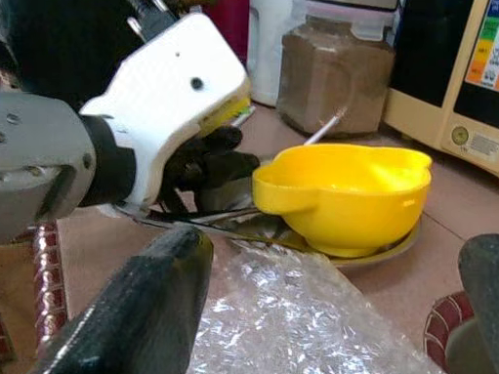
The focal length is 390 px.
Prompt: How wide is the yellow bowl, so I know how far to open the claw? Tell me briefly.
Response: My estimate is 11 cm.

